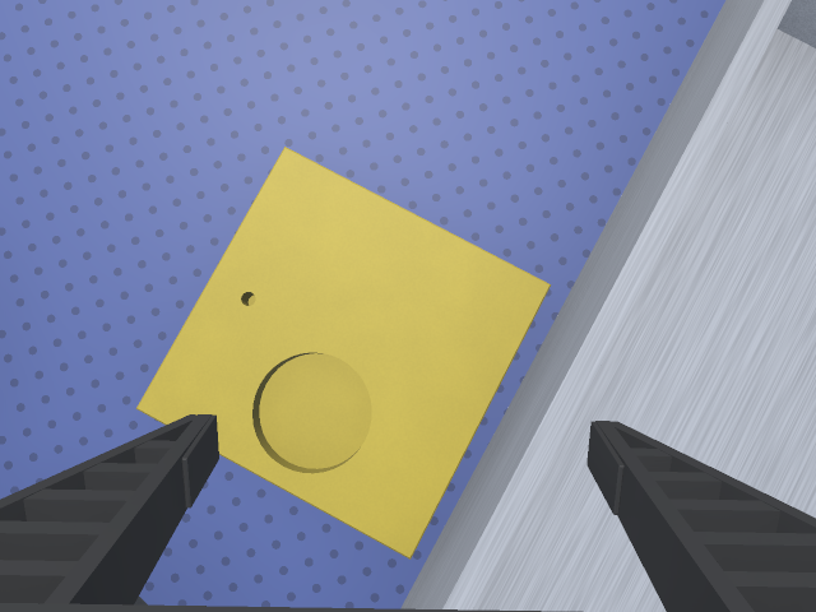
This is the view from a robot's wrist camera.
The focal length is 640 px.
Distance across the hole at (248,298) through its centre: 0.5 cm
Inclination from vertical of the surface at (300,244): 90 degrees
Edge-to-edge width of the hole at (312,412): 3.9 cm
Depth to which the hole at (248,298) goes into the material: 0.9 cm
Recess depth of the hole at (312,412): 1.0 cm
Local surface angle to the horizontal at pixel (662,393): 0 degrees
